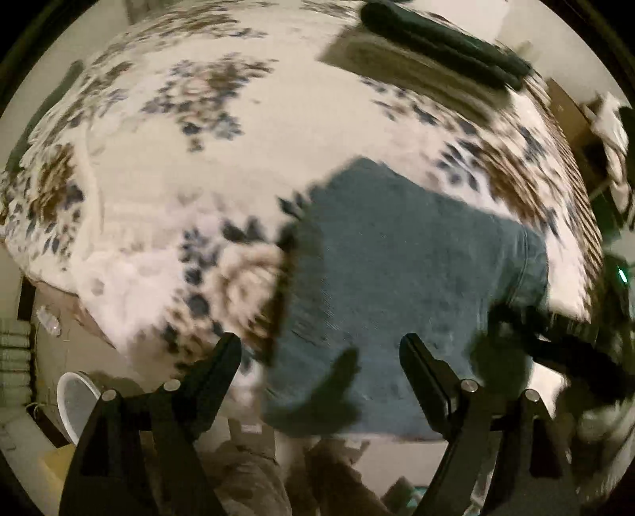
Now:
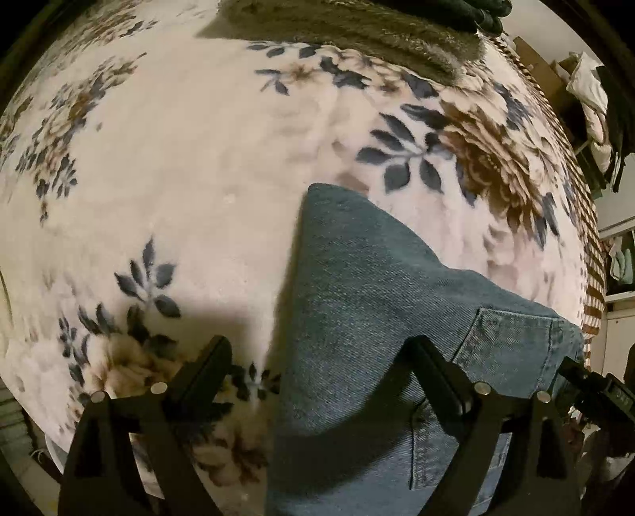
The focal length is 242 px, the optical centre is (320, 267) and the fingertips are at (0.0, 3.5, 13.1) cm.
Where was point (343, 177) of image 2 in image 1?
[427, 173]
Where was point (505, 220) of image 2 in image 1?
[516, 215]
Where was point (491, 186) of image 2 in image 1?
[508, 195]
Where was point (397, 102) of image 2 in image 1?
[453, 136]
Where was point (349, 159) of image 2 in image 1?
[429, 164]
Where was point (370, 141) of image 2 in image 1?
[440, 157]
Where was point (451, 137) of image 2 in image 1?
[485, 162]
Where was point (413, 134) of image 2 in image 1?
[463, 157]
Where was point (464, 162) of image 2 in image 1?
[492, 178]
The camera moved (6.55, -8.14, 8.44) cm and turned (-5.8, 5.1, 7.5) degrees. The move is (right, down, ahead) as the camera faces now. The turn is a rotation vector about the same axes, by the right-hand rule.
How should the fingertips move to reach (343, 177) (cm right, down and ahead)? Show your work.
Match in image 1: (427, 173)
Lens distortion: too large to triangulate
Estimated depth: about 14.1 cm
Right of the camera: about 1.4 cm
Down from the camera: about -5.6 cm
From the fingertips = (right, down, depth) - fingertips = (1.4, -5.6, 14.1) - (0.0, 3.5, 13.1) = (1.4, -9.1, 1.0) cm
Between the fingers? no
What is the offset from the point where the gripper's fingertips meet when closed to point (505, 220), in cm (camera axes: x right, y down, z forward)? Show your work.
Match in image 1: (516, 215)
Lens distortion: too large to triangulate
Estimated depth: about 15.8 cm
Right of the camera: about 15.7 cm
Down from the camera: about -4.0 cm
From the fingertips = (right, down, depth) - fingertips = (15.7, -4.0, 15.8) - (0.0, 3.5, 13.1) = (15.7, -7.5, 2.7) cm
Between the fingers? no
